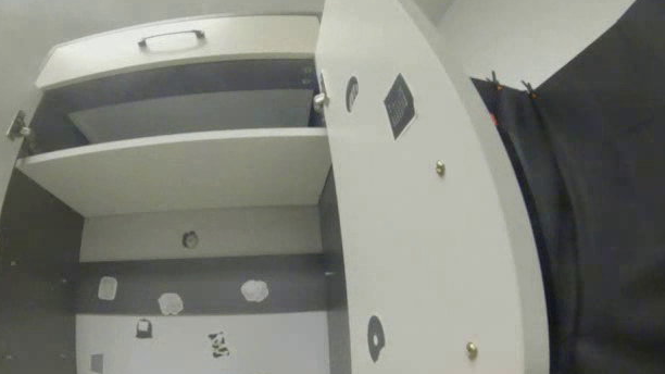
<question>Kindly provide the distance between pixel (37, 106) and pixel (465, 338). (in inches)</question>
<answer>27.2 in</answer>
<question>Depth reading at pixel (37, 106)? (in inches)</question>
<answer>17.3 in</answer>
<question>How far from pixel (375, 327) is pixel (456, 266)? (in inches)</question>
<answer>5.2 in</answer>
